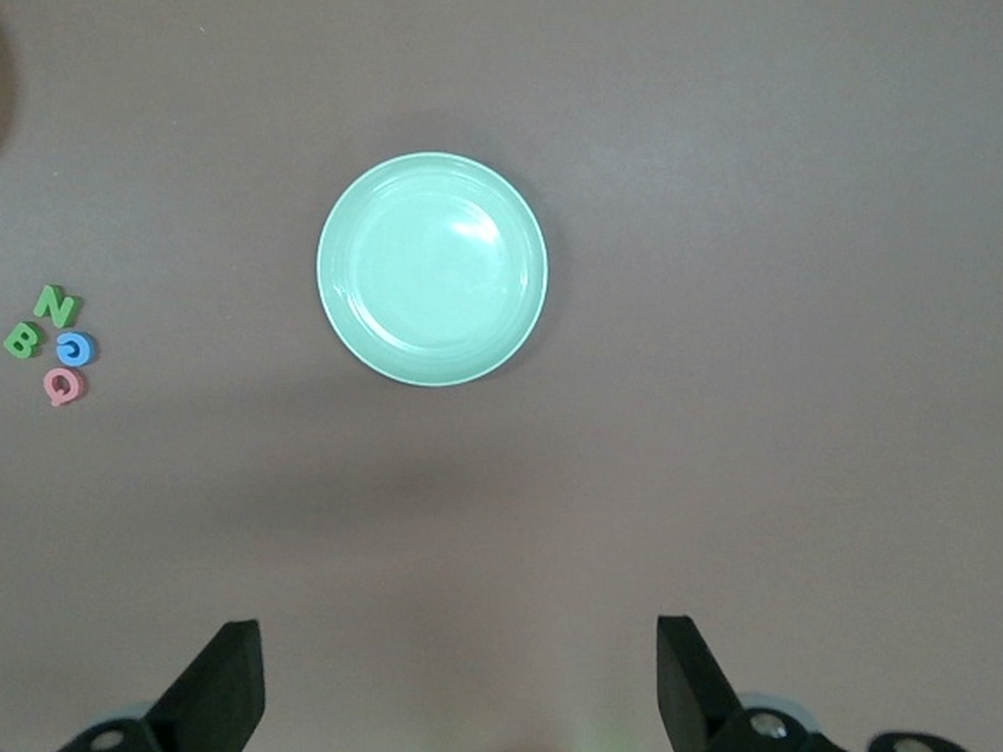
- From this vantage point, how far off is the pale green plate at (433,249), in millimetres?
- 593 mm
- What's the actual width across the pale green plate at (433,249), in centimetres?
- 19.7 cm
